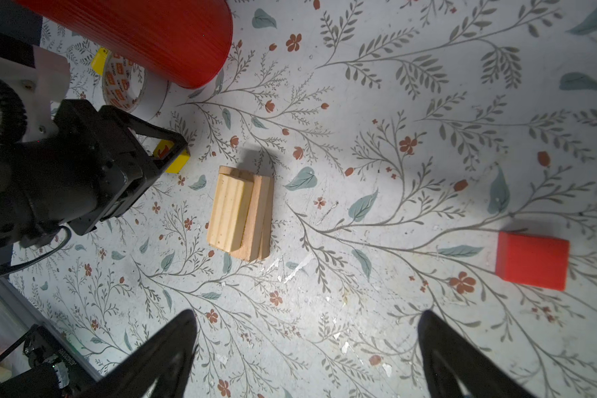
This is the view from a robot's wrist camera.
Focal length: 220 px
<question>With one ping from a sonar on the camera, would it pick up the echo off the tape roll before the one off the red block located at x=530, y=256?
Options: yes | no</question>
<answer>no</answer>
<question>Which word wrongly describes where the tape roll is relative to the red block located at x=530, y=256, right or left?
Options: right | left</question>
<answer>right</answer>
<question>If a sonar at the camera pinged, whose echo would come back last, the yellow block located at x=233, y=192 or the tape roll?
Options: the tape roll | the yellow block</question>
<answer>the tape roll</answer>
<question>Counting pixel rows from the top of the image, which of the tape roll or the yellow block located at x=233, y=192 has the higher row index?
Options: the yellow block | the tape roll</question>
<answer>the yellow block</answer>
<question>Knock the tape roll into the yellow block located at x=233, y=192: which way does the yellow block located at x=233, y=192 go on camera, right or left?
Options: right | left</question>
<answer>right</answer>
